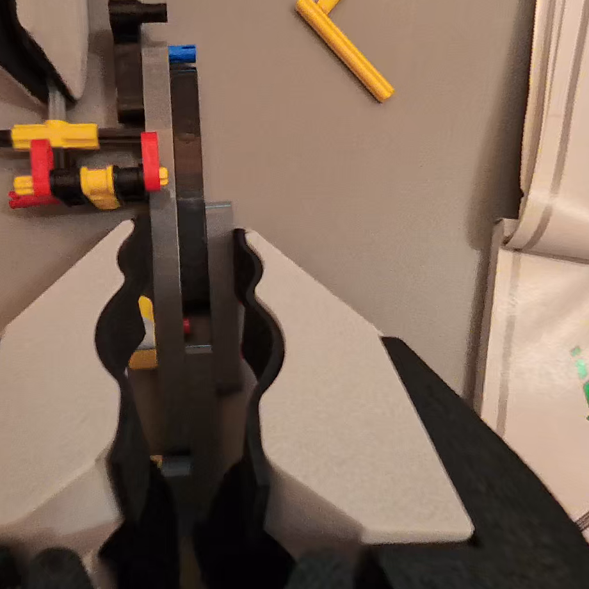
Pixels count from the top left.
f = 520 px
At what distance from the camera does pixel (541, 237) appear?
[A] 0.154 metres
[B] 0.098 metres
A
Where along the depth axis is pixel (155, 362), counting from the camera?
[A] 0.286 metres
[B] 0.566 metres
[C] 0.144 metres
C
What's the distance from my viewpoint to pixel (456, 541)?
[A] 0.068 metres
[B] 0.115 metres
A
